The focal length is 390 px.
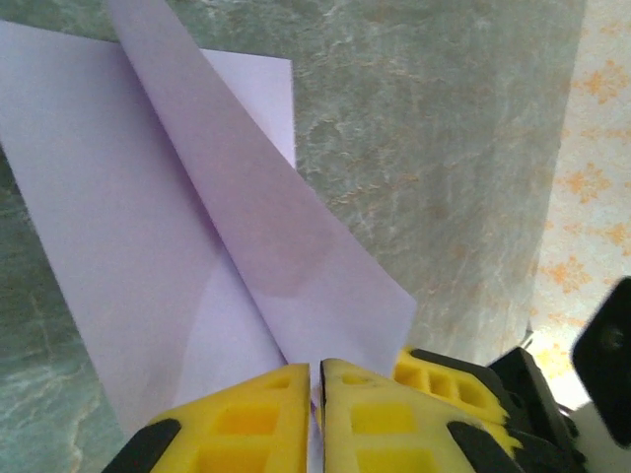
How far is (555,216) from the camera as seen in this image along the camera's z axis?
601mm

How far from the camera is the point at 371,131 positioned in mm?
190

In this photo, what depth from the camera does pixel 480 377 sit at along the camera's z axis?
15.1 centimetres

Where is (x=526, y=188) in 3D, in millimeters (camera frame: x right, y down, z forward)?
(247, -56, 441)

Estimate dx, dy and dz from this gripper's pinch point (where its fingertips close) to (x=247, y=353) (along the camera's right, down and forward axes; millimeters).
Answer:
(-23, 6, 44)

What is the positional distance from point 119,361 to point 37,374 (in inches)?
0.76

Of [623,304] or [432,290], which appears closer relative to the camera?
[623,304]

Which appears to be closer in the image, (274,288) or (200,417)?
(200,417)

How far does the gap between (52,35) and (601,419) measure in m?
0.193

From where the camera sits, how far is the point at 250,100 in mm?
132

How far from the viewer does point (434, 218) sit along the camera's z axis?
0.864 feet

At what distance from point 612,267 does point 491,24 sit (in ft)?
1.523

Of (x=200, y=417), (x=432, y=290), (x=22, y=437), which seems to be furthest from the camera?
(x=432, y=290)

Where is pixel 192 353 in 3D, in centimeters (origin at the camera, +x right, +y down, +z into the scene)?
(-3.8, 3.7, 12.4)

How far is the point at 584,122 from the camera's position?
568 millimetres

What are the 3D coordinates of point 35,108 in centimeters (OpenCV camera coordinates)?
(-6.3, -3.0, 8.8)

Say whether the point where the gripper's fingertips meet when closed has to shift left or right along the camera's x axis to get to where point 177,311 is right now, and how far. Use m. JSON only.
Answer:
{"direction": "left", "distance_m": 0.042}

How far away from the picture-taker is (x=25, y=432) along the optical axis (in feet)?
0.322

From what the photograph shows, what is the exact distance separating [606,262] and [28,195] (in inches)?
27.34

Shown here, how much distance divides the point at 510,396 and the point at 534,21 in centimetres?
36.0

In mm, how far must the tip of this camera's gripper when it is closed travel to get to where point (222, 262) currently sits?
53

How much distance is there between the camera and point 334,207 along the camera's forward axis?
178mm

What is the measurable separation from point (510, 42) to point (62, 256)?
1.172 feet

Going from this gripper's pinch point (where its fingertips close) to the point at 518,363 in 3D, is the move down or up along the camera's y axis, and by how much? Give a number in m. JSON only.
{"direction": "down", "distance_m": 0.021}

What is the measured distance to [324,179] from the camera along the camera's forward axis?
17.0 cm

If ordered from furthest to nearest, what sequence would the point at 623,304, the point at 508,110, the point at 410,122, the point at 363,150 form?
the point at 508,110
the point at 410,122
the point at 363,150
the point at 623,304

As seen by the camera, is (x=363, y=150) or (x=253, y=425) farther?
(x=363, y=150)
